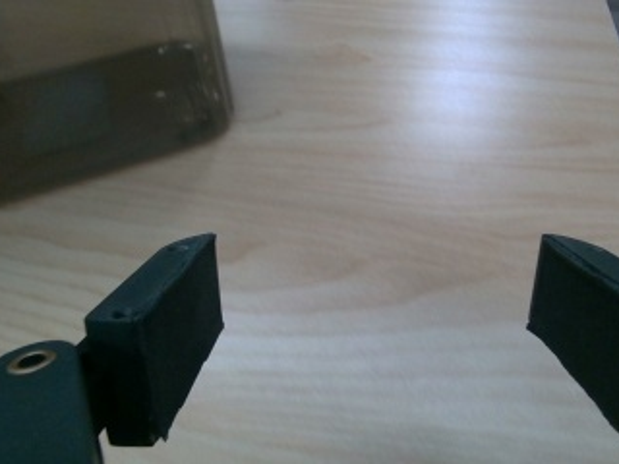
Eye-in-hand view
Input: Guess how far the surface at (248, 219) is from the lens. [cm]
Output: 21.5 cm
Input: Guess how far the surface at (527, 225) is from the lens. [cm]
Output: 19.7 cm
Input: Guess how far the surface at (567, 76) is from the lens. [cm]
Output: 25.7 cm
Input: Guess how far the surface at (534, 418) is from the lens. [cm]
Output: 14.9 cm
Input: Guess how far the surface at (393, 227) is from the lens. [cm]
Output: 20.3 cm
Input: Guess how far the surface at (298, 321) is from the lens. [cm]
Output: 18.1 cm
